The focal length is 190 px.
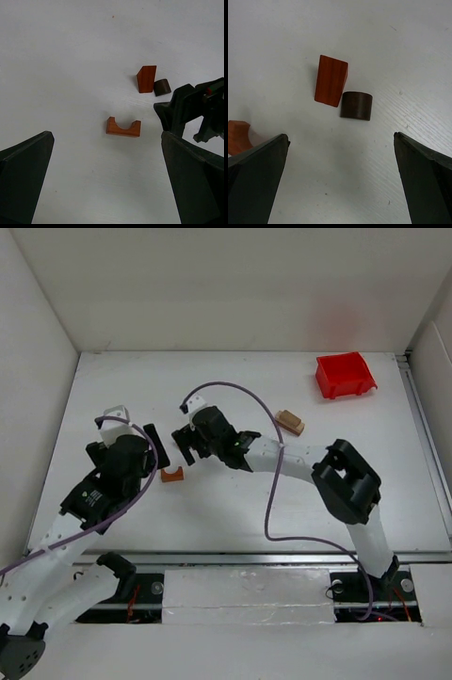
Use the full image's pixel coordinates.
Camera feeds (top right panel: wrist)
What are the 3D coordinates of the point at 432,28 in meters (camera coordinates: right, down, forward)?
(0.115, -0.104, 0.224)

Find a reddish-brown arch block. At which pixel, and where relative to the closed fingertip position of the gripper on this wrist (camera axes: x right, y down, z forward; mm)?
[233,136], offset (-110, 5, 43)

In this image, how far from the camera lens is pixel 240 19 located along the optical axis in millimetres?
232

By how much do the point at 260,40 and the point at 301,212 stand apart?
0.208m

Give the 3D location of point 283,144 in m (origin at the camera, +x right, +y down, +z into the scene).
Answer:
(-0.043, 0.025, 0.140)

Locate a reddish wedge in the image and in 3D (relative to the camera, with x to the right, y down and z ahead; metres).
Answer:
(331, 80), at (-0.009, -0.033, 0.195)

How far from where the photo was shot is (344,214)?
0.205m

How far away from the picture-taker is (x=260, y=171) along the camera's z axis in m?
0.105

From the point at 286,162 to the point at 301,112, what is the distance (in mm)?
59

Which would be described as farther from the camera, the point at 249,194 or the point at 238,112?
the point at 238,112

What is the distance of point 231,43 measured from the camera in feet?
0.751

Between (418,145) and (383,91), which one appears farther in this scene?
(383,91)

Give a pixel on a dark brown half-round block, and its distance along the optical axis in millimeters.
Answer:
[356, 105], 200 millimeters

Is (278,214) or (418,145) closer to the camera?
(418,145)

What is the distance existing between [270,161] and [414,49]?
0.662ft

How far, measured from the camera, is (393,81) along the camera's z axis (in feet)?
0.717

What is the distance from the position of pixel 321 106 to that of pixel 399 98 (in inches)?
3.64

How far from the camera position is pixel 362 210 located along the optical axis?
0.672 feet

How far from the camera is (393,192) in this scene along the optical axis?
206mm

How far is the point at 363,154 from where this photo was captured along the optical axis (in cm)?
21.1
